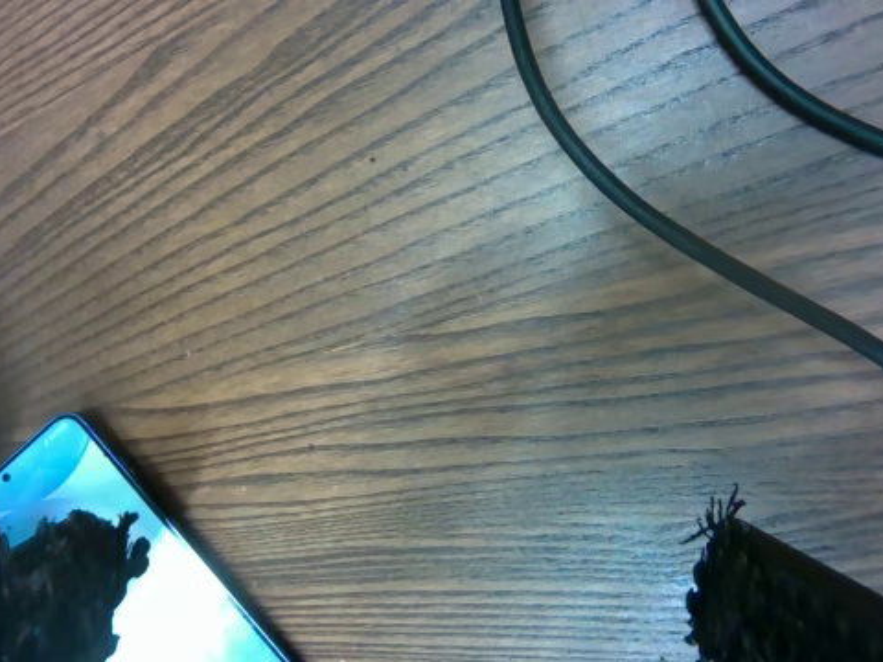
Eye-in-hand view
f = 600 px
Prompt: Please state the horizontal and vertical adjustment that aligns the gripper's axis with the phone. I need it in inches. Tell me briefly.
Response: Roughly 3.7 inches left and 5.5 inches down.

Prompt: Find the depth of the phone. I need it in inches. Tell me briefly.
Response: Roughly 9.6 inches.

